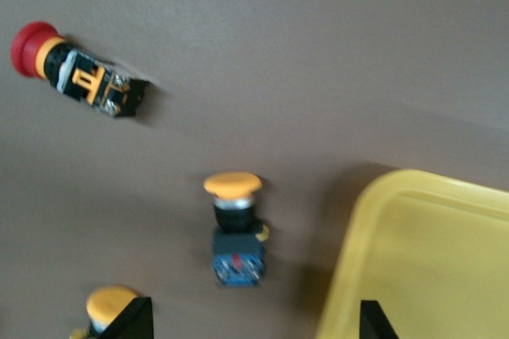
Query: For a narrow frame that holds only half the photo, right or left, which half should go in so the red cap at pixel (35, 33) is included?
Result: left
Query: Would the yellow tray at pixel (464, 262) mostly fit inside a crop of the image's right half?
Result: yes
Query: If the arm must grab whichever item is horizontally nearer the right edge of the image, which does it take, the yellow-capped button at pixel (236, 185) or the red cap at pixel (35, 33)?
Result: the yellow-capped button
Query: If y counts upward from the bottom of the image, does min(y of the red cap at pixel (35, 33), y of the yellow-capped button at pixel (236, 185)) equal the y of the red cap at pixel (35, 33)?
Result: no
